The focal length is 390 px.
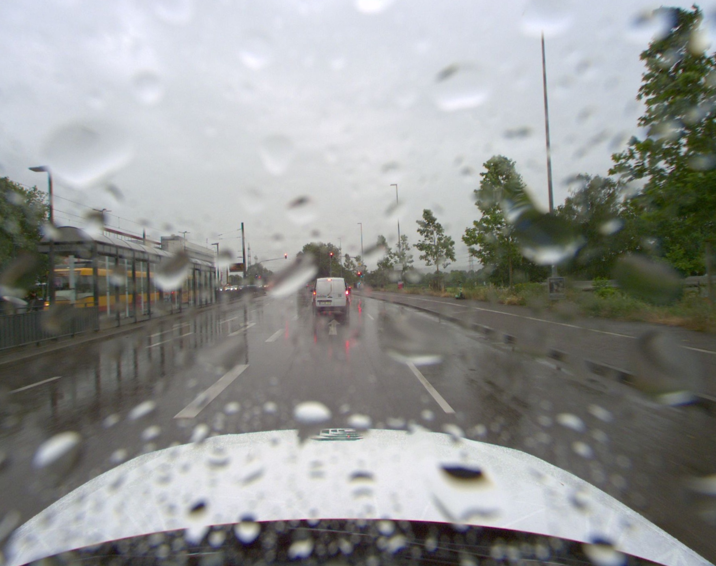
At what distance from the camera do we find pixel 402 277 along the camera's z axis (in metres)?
49.3

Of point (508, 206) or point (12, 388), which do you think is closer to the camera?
point (12, 388)

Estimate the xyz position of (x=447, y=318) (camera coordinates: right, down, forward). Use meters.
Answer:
(3.49, 1.38, 16.11)

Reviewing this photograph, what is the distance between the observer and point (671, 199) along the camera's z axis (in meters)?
10.8

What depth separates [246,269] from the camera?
45682 millimetres

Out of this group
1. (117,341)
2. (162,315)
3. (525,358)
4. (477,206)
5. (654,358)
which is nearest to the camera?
(654,358)

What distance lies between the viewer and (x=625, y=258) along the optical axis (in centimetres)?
5345

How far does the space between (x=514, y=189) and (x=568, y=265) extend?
38.0 metres

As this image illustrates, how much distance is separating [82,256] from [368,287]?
51311 mm

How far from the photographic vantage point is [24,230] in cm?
4649

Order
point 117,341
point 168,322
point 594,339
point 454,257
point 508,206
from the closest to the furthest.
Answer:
1. point 594,339
2. point 117,341
3. point 168,322
4. point 508,206
5. point 454,257

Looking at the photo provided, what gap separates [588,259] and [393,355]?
183ft

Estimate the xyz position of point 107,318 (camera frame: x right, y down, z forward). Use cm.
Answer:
(-822, 114, 1221)

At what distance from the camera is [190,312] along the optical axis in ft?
63.2

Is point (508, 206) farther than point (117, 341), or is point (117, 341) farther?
point (508, 206)

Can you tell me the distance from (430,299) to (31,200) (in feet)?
171

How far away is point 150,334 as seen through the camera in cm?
1157

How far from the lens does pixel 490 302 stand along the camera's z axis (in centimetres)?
2164

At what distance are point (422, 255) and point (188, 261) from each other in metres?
21.7

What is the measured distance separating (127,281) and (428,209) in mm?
28161

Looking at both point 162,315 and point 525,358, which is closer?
point 525,358

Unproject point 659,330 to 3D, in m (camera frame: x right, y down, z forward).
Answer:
(6.88, 1.07, 9.72)

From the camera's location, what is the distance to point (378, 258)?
60.9 metres
